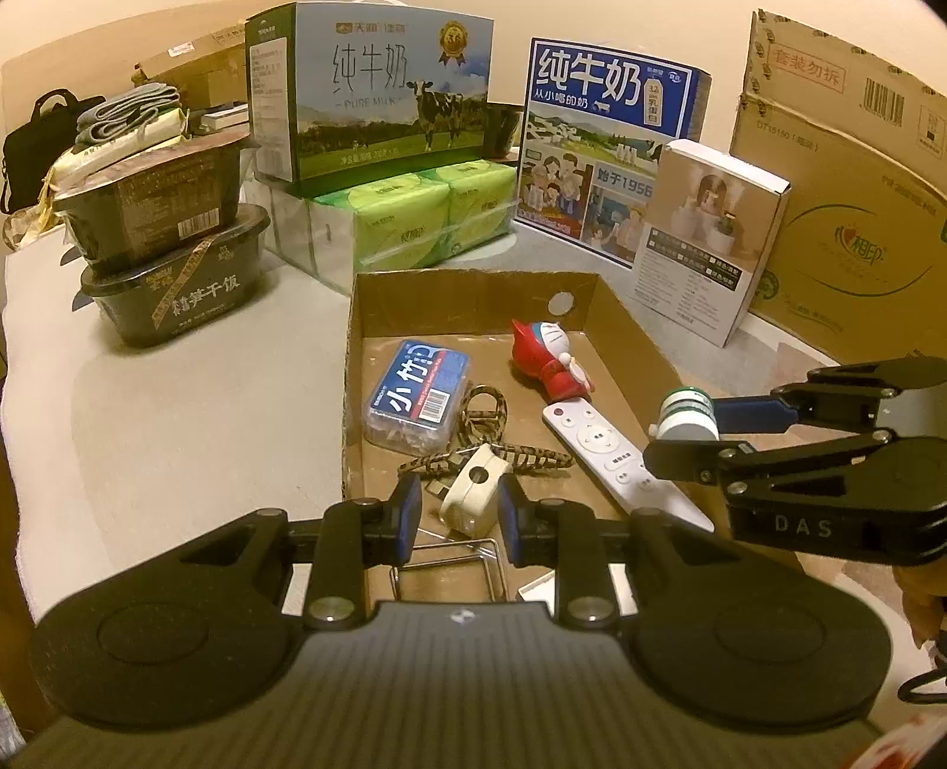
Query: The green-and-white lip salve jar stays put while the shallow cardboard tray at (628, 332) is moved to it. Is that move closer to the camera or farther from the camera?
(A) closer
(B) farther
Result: (A) closer
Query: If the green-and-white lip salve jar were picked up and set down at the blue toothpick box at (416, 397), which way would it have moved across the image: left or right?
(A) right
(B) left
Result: (B) left
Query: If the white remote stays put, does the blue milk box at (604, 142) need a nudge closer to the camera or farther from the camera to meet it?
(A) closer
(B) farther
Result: (A) closer
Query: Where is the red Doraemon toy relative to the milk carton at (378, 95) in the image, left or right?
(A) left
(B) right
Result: (B) right
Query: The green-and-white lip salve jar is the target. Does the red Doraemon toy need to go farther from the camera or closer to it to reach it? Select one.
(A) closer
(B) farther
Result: (A) closer
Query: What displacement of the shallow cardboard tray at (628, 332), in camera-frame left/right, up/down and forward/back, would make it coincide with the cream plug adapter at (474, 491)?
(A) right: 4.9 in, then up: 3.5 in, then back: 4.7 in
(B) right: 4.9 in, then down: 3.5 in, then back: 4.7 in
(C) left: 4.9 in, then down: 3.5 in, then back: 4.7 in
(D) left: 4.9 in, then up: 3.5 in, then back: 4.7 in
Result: (C) left: 4.9 in, then down: 3.5 in, then back: 4.7 in
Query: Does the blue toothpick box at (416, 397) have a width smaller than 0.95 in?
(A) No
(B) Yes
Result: (A) No
